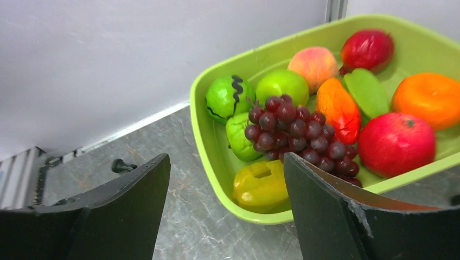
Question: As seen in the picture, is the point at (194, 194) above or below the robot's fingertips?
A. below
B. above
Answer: A

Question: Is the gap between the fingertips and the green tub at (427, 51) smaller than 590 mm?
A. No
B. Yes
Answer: B

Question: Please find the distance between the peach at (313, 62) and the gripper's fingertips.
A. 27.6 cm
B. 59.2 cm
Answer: A

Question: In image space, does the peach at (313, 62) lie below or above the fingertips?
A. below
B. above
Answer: B

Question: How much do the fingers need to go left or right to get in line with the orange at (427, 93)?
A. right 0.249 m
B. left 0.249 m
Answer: A

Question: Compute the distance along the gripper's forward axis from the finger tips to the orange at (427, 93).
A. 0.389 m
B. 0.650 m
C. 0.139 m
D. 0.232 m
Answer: C

